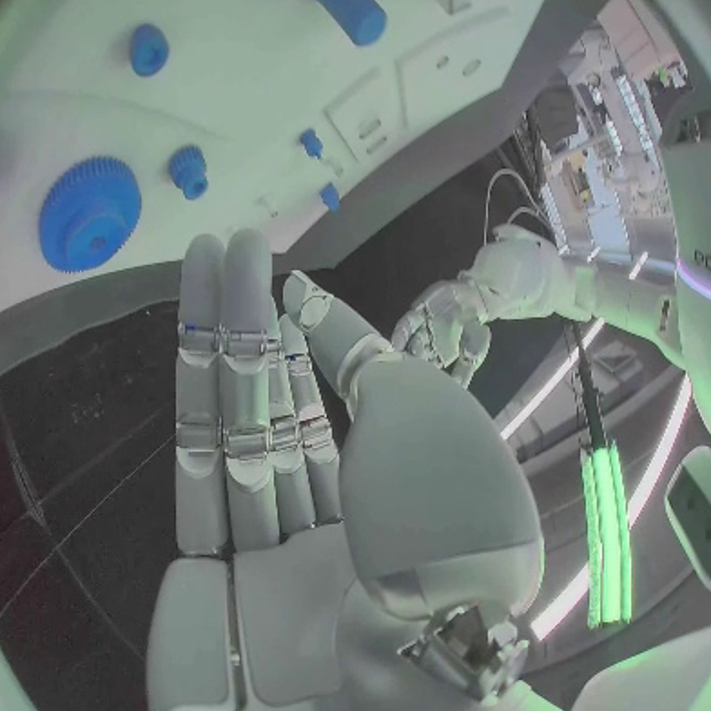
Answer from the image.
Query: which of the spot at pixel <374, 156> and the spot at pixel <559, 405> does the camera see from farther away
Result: spot at pixel <559, 405>
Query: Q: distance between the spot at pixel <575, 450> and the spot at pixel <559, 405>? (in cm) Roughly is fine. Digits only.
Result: 56
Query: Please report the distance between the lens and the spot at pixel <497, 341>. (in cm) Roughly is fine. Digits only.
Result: 124
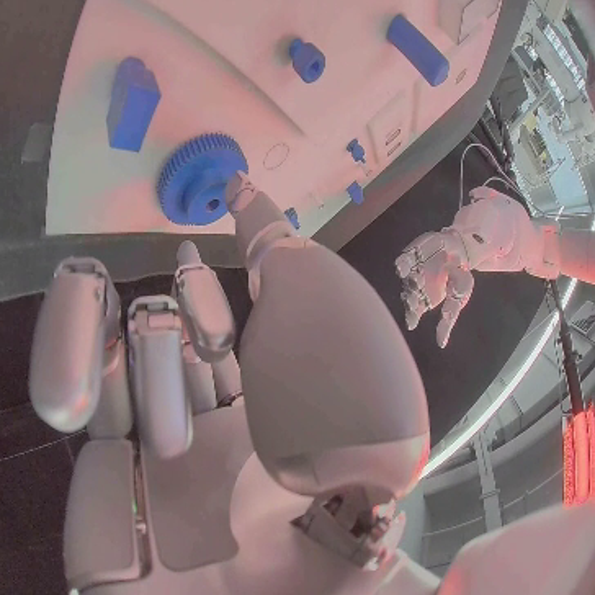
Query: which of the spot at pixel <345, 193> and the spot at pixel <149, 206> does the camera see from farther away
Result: spot at pixel <345, 193>
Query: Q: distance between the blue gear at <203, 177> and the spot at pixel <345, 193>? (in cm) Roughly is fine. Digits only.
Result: 27
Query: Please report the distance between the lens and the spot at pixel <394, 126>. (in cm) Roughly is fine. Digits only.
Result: 21
